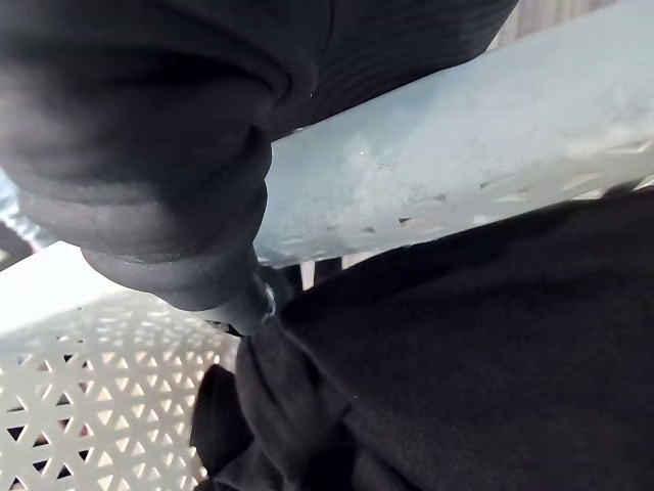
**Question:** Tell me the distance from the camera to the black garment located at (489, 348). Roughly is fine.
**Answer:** The black garment located at (489, 348) sits about 4 inches away.

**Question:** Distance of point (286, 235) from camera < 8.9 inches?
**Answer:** yep

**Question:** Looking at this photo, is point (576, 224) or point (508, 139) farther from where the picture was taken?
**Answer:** It's point (576, 224).

